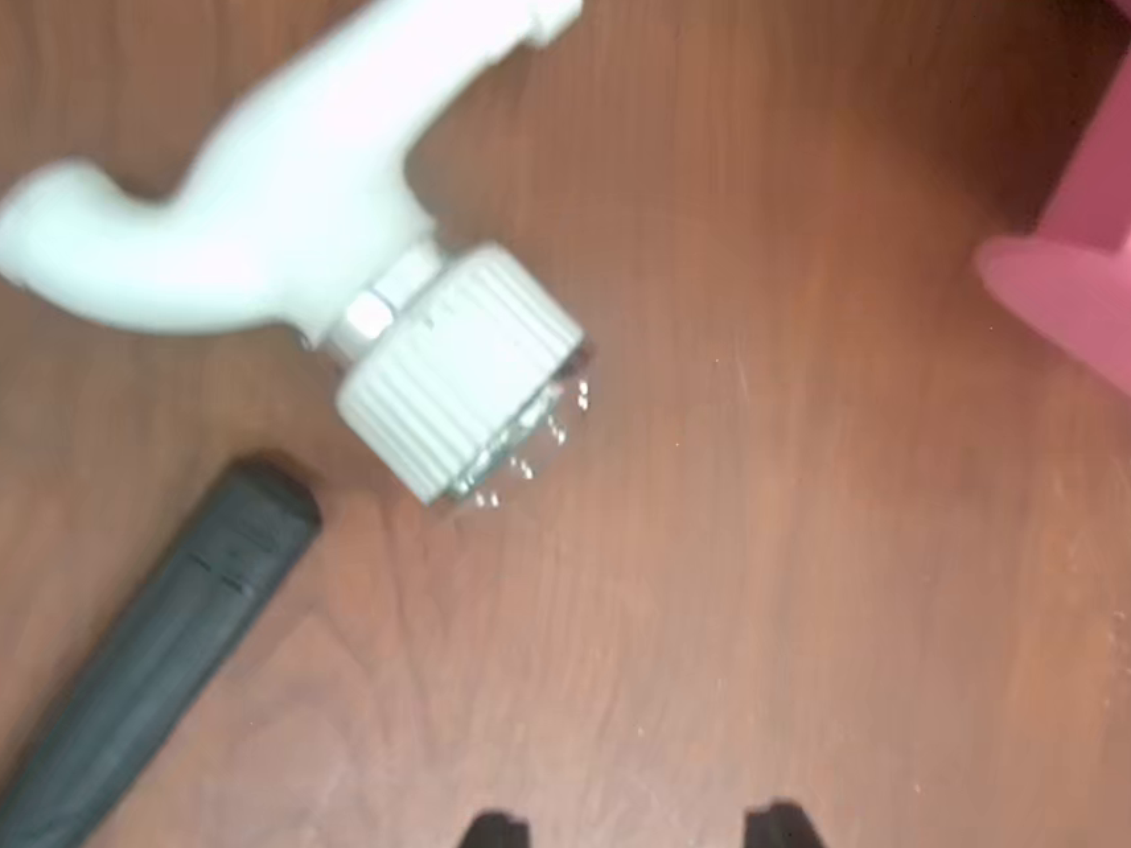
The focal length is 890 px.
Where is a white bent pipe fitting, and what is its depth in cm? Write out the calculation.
Position in the image: (290, 234)
Edges: (285, 66), (541, 438)
Apparent size = √((541 − 285)² + (438 − 66)²) = 452 px
Real size ≈ 6.9 cm
Depth = focal length × real size ÷ apparent size = 890 × 6.9 ÷ 452 = 13.6 cm
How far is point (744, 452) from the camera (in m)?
0.19
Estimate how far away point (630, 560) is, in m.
0.18
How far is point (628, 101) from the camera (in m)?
0.18
